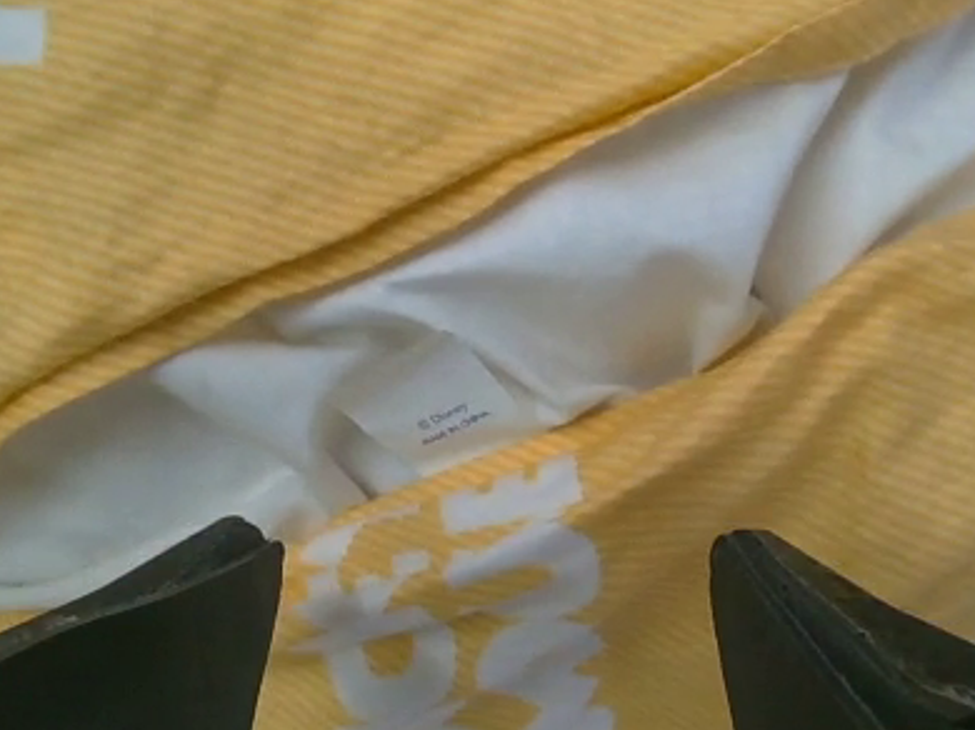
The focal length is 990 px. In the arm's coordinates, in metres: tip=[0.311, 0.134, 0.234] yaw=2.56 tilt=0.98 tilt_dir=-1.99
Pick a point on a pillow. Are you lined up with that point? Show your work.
Pillow: at (563, 288)
Where the gripper would land if lowered straight down: (516, 537)
Error right in the image ≈ 0.010 m
Error up in the image ≈ 0.039 m
Image right, in the arm's axes = (cos(yaw), sin(yaw)) = (cos(2.56), sin(2.56)) = (-0.836, 0.549)
Image up, in the arm's axes = (-sin(yaw), cos(yaw)) = (-0.549, -0.836)
Move = error right × image right + error up × image up = 0.010 × (-0.836, 0.549) + 0.039 × (-0.549, -0.836) = (-0.030, -0.027) m
Goal = tip + move = (0.311, 0.134) + (-0.030, -0.027) = (0.281, 0.107) m
Distance to move = √((-0.030)² + (-0.027)²) = 0.040 m
Lined up (within 0.02 m)? 0.040 ≥ 0.02, so no
